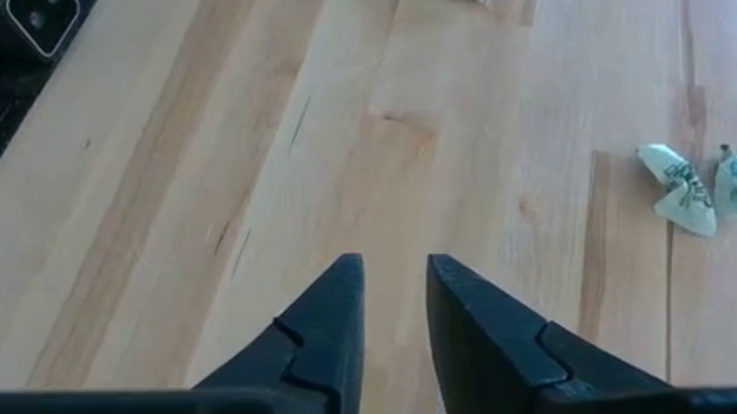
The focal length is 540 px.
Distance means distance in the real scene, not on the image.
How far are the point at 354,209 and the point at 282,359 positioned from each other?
0.23m

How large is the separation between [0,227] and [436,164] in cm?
23.1

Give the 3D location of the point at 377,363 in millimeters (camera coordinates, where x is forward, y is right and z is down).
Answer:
(259, 4, 73)

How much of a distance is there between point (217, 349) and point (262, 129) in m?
0.12

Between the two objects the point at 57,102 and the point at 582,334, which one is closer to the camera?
the point at 582,334

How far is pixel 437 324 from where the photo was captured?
101 mm

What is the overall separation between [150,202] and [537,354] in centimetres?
25.6

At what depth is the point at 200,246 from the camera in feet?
0.91

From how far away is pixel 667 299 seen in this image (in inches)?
10.99

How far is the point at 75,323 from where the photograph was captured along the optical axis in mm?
257

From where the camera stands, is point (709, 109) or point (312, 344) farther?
point (709, 109)

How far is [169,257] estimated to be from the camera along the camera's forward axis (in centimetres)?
27.2

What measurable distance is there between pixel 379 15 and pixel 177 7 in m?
0.13

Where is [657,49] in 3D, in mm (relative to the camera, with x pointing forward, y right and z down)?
(346, 184, -100)

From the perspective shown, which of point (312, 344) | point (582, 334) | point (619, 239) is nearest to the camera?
point (312, 344)

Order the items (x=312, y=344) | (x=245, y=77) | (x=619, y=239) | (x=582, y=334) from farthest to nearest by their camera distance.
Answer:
(x=245, y=77) → (x=619, y=239) → (x=582, y=334) → (x=312, y=344)

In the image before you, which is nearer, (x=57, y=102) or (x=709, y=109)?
(x=57, y=102)

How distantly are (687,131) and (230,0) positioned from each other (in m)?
0.29

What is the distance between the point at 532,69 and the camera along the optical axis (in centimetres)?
33.4

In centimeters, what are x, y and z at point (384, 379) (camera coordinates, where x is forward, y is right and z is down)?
(25.6, 0.7, 8.0)

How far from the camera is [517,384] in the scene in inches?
2.66

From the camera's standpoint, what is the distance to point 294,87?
31.8 cm

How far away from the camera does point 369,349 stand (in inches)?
10.28
